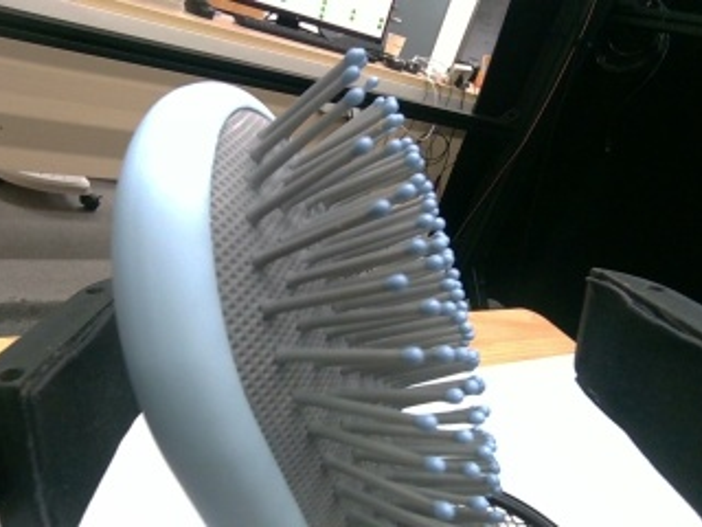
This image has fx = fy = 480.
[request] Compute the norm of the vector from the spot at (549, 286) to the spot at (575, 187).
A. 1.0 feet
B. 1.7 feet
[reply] A
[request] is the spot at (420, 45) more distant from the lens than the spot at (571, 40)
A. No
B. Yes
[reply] B
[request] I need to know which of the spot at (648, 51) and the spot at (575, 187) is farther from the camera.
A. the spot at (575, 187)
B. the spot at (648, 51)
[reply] A
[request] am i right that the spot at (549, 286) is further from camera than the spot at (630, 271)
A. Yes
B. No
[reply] A
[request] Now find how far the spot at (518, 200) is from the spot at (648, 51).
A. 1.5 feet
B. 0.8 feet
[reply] A
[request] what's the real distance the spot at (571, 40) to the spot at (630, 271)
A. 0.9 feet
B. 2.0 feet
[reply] B
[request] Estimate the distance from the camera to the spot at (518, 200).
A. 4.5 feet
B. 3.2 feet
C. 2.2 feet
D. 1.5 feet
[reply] A
